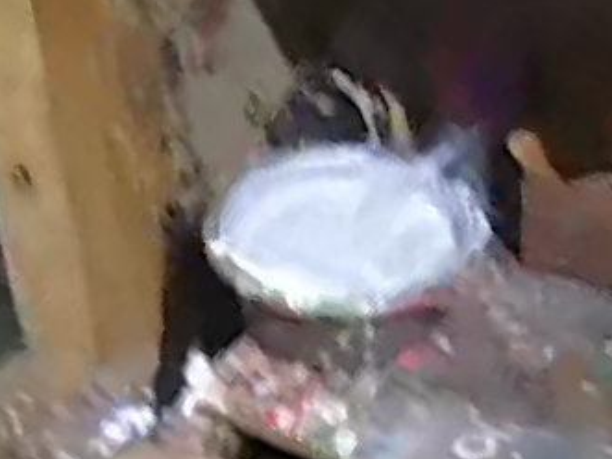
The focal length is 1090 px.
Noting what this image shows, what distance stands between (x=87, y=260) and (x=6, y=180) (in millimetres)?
94

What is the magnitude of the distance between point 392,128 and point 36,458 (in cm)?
41.0

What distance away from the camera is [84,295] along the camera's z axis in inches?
36.98

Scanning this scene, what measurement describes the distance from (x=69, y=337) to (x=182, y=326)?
0.093 m

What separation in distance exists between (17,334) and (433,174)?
1.255ft

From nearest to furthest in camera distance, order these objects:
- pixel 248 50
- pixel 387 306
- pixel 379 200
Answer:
pixel 387 306 < pixel 379 200 < pixel 248 50

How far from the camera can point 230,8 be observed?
887 mm

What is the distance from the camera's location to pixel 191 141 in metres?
0.905

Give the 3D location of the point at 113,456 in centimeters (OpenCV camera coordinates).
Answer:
(-11.1, 13.1, 66.3)

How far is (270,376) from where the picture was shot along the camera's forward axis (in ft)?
2.575

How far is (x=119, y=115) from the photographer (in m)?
0.871

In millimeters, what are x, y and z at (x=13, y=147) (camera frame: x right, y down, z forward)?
(-221, -63, 863)

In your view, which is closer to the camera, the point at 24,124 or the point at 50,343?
the point at 24,124

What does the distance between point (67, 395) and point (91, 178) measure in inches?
8.23

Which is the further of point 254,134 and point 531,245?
point 254,134

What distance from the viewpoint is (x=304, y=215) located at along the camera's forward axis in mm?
803

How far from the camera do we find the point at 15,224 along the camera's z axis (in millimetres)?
904

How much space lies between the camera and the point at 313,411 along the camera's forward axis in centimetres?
75.6

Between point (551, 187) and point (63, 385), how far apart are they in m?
0.459

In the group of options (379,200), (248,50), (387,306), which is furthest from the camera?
(248,50)

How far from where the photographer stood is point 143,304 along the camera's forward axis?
95.0cm

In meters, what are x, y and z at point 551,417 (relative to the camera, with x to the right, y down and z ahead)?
(0.166, 0.127, 0.731)

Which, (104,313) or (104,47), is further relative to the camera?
(104,313)
